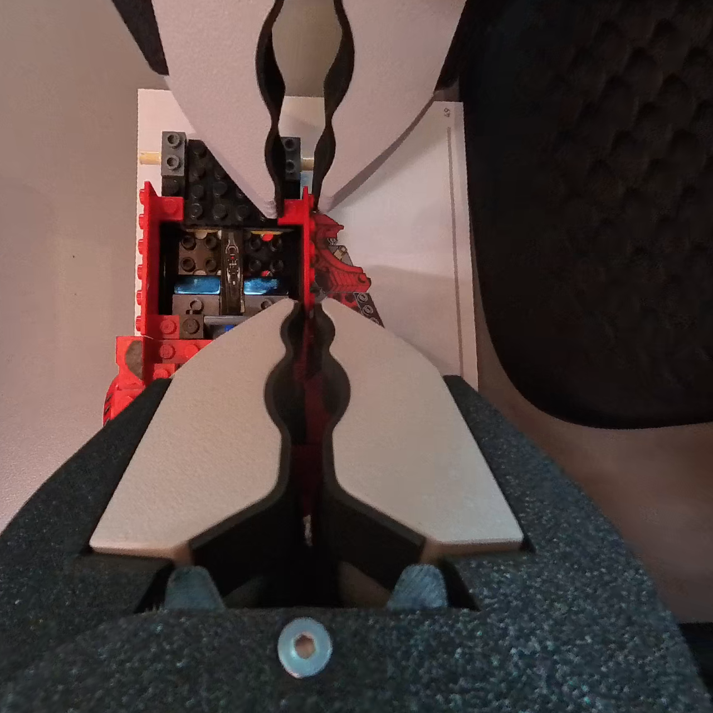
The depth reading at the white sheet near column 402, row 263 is eighteen centimetres.
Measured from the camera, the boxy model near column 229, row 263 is fifteen centimetres away.
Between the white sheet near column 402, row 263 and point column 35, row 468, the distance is fifteen centimetres.
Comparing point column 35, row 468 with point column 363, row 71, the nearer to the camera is point column 363, row 71.
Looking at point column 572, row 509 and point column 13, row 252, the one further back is point column 13, row 252.
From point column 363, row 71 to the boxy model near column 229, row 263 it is eight centimetres.
